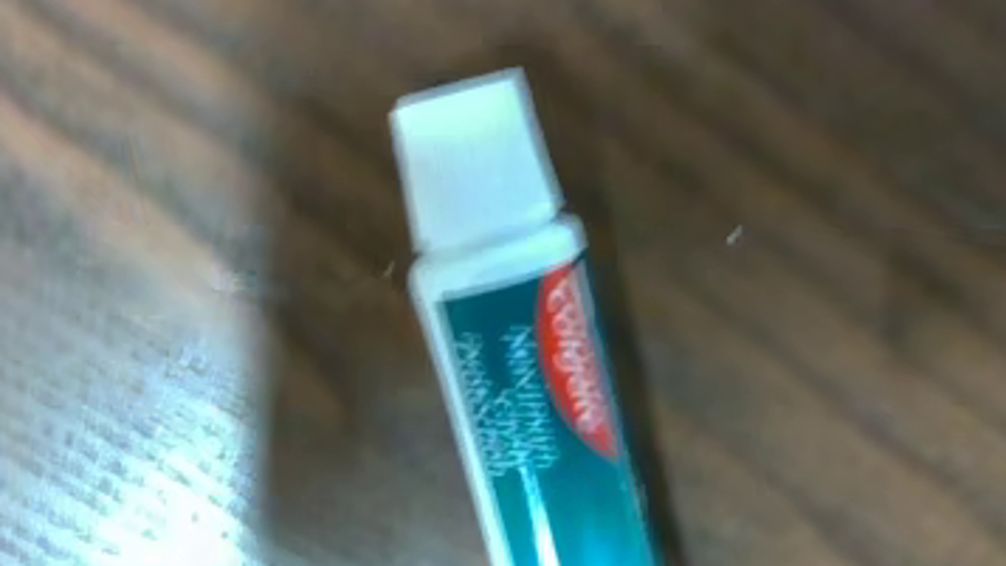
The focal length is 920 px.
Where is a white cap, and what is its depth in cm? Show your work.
Location: (477, 178)
Edge pixels: (454, 86), (492, 239)
Apparent size = sqrt((492 - 454)**2 + (239 - 86)**2) = 158 px
Physical size ~ 1.8 cm
Distance = focal length * physical size / apparent size = 920 * 1.8 / 158 = 10.5 cm
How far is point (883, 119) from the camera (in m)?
0.127
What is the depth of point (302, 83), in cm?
12.4
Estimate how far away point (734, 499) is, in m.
0.138
